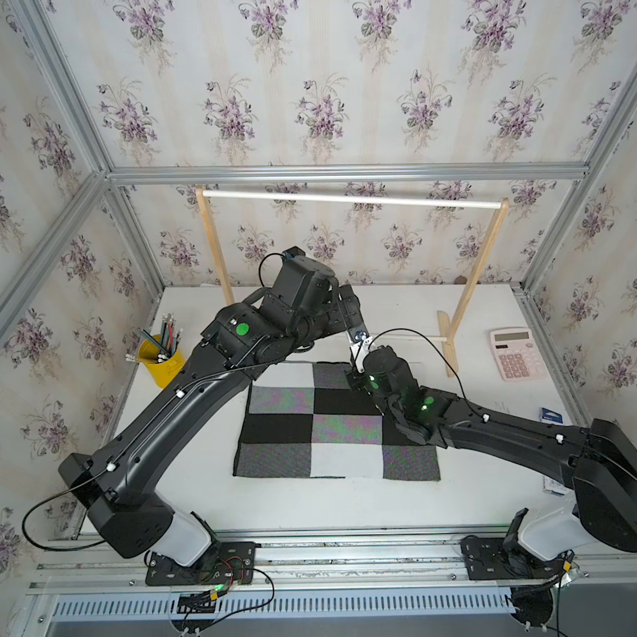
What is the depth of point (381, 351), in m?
0.631
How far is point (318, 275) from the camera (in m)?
0.473
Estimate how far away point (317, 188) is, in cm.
103.4
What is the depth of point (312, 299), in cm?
48.7
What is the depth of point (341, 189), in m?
1.040
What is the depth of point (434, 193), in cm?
105.1
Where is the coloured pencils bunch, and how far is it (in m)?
(165, 349), 0.957 m
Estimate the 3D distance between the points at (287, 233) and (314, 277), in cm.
70.4
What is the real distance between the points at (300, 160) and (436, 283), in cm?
58.6
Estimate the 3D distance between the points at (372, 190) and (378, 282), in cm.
31.9
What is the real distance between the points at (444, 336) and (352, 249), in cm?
37.6
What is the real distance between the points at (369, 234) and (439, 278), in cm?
29.4
